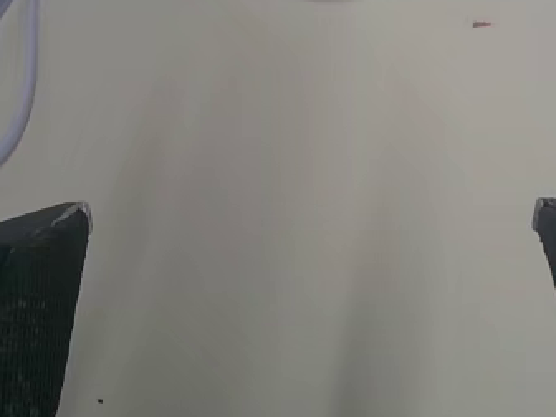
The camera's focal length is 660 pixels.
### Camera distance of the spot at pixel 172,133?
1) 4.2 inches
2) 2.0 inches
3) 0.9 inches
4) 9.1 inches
4

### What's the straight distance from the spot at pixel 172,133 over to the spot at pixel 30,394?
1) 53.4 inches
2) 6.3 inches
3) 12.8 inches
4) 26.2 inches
2

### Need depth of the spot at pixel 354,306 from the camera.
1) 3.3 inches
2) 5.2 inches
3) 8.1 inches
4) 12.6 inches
3

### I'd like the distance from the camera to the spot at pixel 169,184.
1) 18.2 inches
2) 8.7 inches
2

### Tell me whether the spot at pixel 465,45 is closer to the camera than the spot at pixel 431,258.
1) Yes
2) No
2

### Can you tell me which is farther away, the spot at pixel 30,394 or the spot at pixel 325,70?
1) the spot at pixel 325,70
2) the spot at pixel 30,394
1

